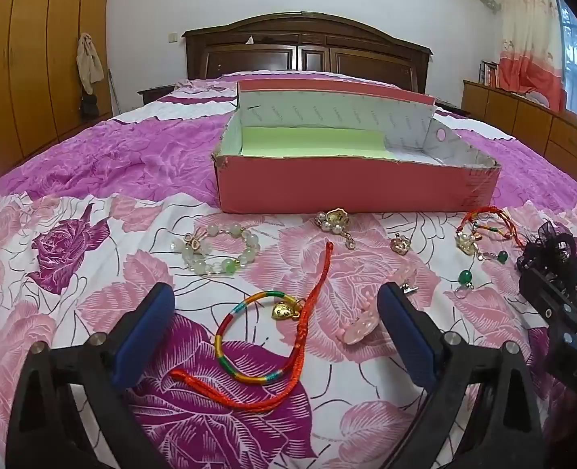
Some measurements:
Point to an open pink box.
(x=342, y=187)
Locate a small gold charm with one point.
(x=401, y=244)
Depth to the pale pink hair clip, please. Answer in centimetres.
Measured from the camera, the pale pink hair clip is 11.4 centimeters away.
